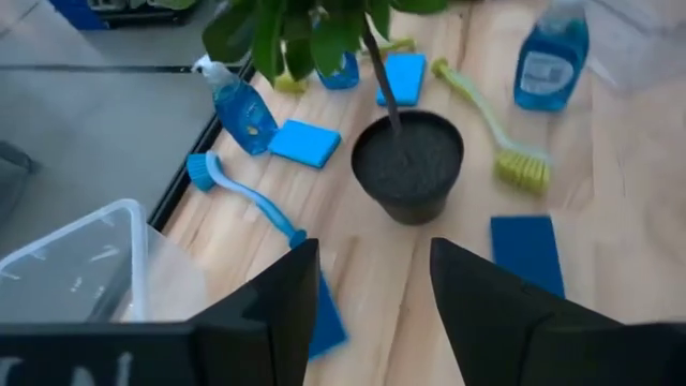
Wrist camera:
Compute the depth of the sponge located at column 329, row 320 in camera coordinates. roughly 39.0cm
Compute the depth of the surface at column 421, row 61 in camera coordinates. roughly 56.3cm
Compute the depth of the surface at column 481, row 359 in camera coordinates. roughly 7.5cm
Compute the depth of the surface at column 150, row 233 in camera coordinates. roughly 38.5cm
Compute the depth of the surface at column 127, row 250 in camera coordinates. roughly 41.7cm
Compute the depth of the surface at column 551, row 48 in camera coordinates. roughly 40.0cm
